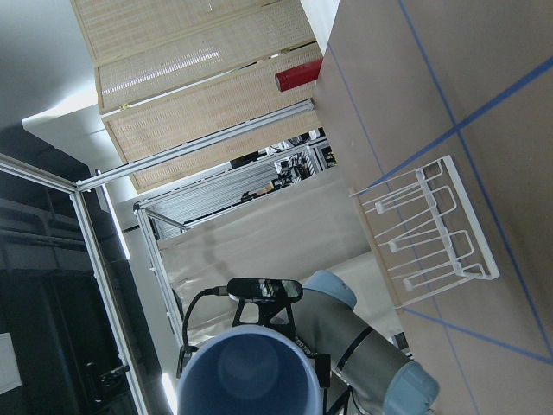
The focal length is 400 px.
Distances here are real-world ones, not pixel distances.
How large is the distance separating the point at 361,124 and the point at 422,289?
46.3 cm

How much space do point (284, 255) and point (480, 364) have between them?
1195mm

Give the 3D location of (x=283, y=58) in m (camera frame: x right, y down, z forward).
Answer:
(0.033, -0.694, 1.873)

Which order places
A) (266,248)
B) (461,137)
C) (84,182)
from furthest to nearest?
(266,248), (84,182), (461,137)

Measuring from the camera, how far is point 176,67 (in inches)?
75.65

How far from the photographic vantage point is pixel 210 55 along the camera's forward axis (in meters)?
1.92

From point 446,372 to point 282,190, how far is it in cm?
115.8

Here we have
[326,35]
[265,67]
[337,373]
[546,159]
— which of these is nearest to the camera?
[546,159]

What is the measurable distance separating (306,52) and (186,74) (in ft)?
1.90

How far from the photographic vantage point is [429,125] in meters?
0.74

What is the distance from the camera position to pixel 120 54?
6.594 ft

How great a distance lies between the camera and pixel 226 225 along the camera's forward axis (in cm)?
203.2

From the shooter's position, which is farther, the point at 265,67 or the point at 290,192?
the point at 290,192

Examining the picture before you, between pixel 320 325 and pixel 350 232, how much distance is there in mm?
1477

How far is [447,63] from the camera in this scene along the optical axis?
0.62m

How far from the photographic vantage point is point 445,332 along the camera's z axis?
1021 mm

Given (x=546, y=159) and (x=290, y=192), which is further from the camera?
(x=290, y=192)

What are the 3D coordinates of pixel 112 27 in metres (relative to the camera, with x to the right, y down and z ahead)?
(-0.832, -0.909, 2.020)

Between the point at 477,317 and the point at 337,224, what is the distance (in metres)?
1.19

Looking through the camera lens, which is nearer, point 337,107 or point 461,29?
point 461,29

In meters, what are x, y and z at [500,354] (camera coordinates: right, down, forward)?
(0.443, 0.294, 0.786)

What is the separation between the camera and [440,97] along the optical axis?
66.8cm

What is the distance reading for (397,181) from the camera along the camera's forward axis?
3.232 ft
